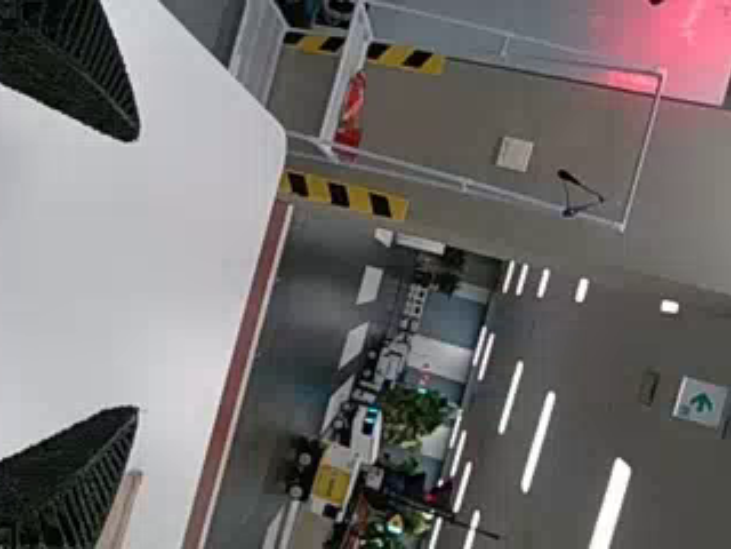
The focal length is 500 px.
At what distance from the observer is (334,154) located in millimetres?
2003

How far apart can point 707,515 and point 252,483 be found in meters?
3.096

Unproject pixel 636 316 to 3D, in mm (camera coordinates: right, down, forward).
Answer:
(2357, 368, 4424)

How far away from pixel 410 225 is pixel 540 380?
216.77 inches

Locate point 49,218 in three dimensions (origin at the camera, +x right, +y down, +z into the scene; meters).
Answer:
(-0.181, -0.032, 0.271)

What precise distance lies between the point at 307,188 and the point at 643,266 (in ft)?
4.554

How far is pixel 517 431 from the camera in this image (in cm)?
760.2

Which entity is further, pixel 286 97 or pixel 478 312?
pixel 478 312

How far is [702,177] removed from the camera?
1.920 meters

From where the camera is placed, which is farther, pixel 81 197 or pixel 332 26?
pixel 332 26

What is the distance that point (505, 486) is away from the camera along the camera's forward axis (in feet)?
23.903

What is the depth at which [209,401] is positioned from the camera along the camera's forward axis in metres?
0.545

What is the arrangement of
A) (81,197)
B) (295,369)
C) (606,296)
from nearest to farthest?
(81,197) → (295,369) → (606,296)

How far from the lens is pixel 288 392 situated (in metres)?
4.434

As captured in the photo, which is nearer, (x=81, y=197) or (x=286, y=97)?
(x=81, y=197)

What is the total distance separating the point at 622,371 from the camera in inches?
172.99

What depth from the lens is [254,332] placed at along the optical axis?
3095 mm

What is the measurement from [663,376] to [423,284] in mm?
11669

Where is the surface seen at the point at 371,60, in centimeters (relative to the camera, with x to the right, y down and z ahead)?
(2.2, -92.2, 212.7)

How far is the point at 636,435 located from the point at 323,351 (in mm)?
3051

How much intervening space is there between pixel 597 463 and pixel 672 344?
1367 millimetres

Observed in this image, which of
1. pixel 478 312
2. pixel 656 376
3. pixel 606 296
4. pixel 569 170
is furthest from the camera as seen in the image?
pixel 478 312

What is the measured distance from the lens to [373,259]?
718.2 centimetres
